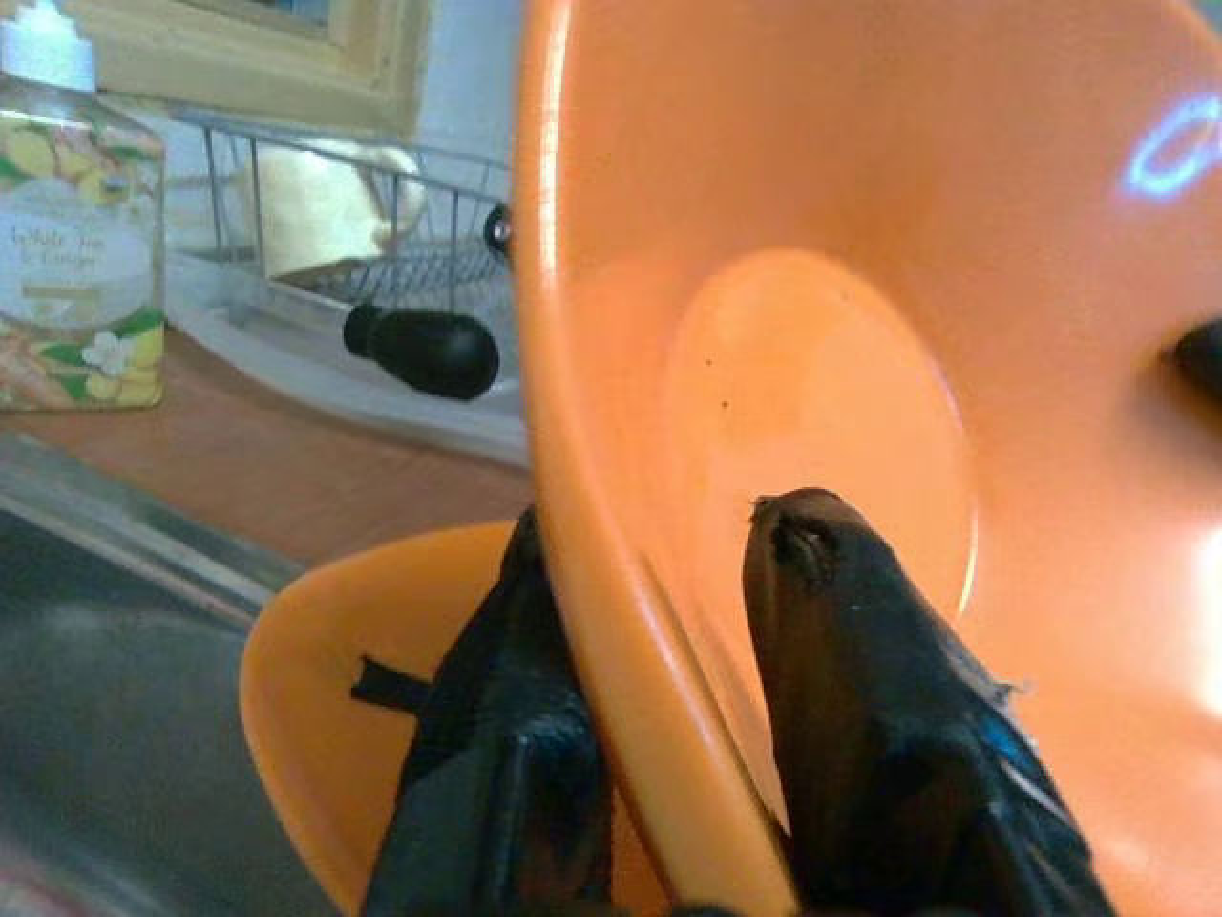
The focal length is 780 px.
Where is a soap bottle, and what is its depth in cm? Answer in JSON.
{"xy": [83, 170], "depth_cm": 29.7}
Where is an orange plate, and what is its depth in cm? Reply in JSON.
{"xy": [881, 253], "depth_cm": 14.9}
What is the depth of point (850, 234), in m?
0.144
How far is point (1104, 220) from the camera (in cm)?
15.8
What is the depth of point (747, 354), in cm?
12.4
